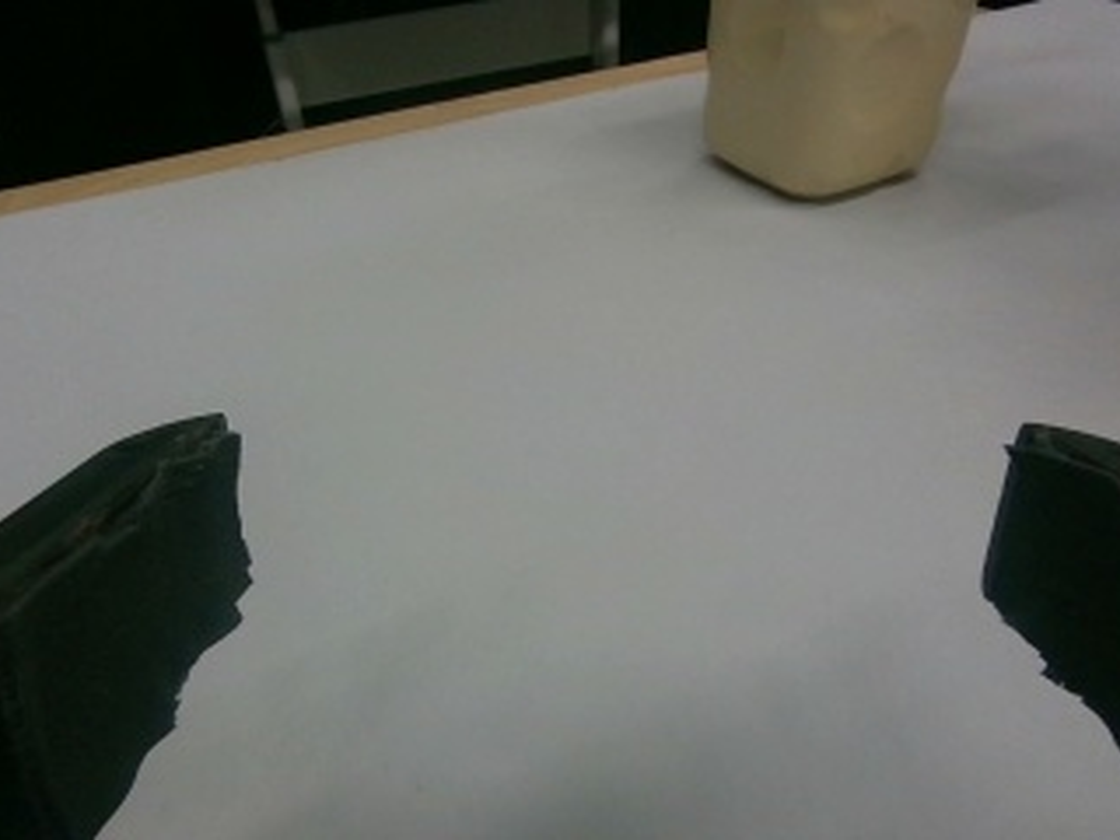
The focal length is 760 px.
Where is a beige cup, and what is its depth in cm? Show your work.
Location: (827, 68)
Opposite edges: (708, 99), (943, 99)
Apparent size = 943 - 708 = 235 px
True size ≈ 9.6 cm
Distance from the camera = focal length · true size / apparent size = 760 · 9.6 / 235 = 31.0 cm
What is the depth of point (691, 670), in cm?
16.2
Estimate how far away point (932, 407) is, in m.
0.22
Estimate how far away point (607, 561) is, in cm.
18.5
